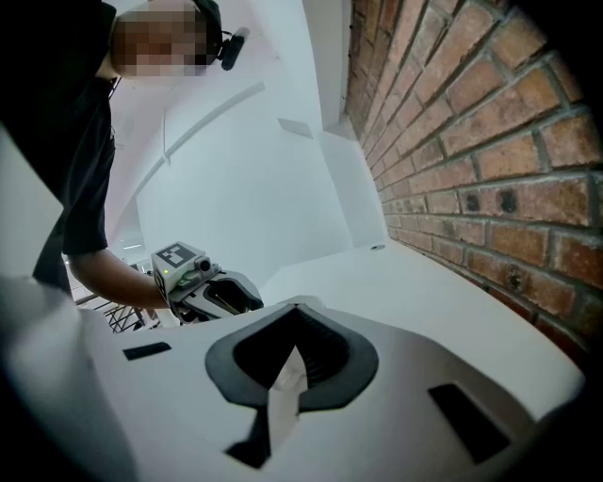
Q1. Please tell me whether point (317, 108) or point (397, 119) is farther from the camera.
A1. Point (317, 108)

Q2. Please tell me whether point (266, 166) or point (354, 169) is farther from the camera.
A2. Point (266, 166)

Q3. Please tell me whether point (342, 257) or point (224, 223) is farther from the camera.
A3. Point (224, 223)

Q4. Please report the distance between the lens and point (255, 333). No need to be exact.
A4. ~3 inches

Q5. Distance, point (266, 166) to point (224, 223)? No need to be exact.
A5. ~21 inches

